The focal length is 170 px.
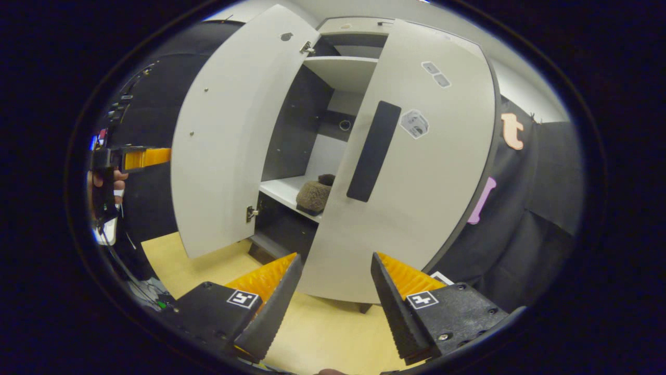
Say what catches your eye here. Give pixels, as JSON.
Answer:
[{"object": "long dark handle", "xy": [374, 151]}]

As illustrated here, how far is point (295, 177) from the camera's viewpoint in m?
0.628

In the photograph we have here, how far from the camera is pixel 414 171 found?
8.14 inches

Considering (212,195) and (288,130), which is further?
(288,130)

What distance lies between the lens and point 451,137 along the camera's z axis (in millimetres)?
178

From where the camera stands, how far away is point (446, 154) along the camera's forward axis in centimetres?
18.9

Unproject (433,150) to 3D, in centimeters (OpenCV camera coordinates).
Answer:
(13.5, -6.4, 19.2)

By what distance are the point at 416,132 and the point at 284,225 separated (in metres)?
0.565

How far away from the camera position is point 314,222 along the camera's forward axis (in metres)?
0.696

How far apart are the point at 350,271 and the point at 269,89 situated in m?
0.488

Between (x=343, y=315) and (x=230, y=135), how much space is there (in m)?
0.636

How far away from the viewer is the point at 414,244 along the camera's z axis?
240 millimetres

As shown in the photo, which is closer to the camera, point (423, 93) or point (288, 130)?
point (423, 93)

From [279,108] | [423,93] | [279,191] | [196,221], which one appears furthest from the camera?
[279,191]

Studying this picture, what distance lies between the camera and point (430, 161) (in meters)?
0.197

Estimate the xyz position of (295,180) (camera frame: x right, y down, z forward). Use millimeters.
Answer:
(-141, -44, 590)

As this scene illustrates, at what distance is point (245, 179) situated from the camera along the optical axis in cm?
38.7

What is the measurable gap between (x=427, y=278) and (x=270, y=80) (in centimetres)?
46.9
